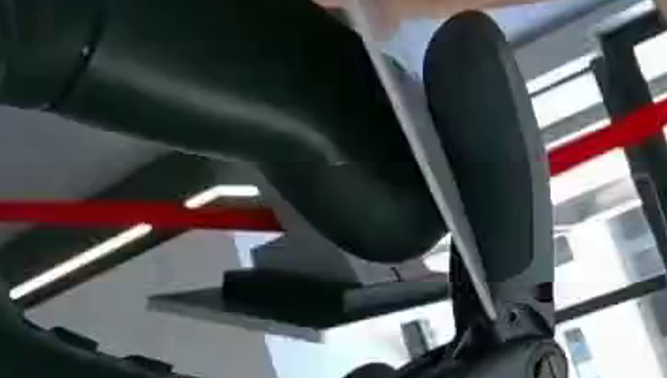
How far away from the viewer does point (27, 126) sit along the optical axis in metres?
2.847

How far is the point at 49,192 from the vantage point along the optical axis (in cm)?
338.1

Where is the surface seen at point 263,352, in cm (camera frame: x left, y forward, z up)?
(23.6, 299.5, -58.9)

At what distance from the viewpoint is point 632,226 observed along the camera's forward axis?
330.3 centimetres

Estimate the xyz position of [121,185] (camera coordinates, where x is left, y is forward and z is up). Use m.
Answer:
(0.822, 3.471, 0.009)

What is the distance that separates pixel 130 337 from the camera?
134.43 inches

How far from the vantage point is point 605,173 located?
3.386 m

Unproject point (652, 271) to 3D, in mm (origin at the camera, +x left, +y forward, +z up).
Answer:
(-1336, 3230, -345)

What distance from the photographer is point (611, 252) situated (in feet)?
10.999

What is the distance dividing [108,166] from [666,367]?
7.687ft

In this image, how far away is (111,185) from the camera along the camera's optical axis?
3478 mm

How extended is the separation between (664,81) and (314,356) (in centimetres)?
186.8

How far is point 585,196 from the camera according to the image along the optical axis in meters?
3.438

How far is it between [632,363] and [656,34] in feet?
4.678

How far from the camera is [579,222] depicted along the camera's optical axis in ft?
11.316
